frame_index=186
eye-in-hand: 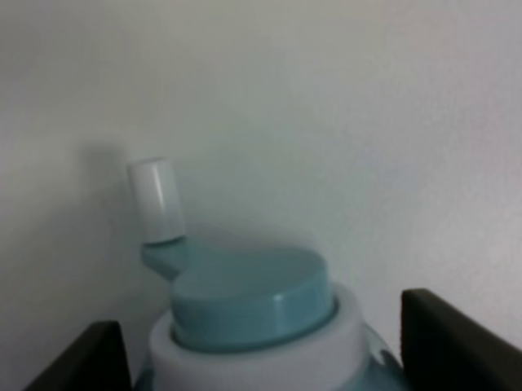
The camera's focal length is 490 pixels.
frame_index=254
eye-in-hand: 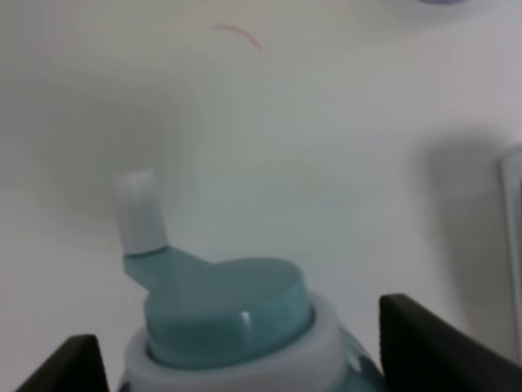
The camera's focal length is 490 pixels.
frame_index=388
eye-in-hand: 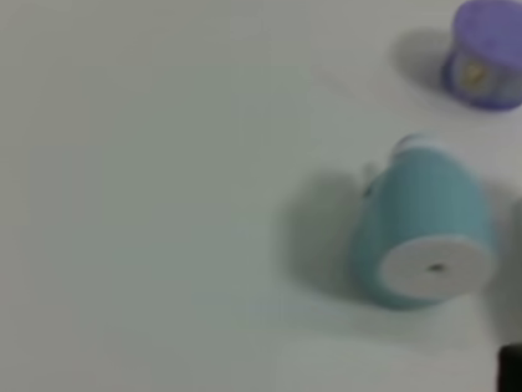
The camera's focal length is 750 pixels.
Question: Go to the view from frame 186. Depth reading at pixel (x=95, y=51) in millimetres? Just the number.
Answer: 138

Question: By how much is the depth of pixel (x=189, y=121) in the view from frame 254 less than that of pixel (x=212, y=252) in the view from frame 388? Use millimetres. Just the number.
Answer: 171

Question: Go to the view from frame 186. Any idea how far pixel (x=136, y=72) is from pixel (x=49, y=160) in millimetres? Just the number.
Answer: 34

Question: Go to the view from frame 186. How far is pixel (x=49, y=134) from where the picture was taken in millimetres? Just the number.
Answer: 136

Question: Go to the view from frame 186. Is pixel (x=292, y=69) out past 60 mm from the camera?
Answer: Yes.

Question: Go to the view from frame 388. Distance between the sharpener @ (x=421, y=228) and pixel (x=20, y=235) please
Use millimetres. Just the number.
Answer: 220

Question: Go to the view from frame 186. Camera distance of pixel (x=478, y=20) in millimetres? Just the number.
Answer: 145

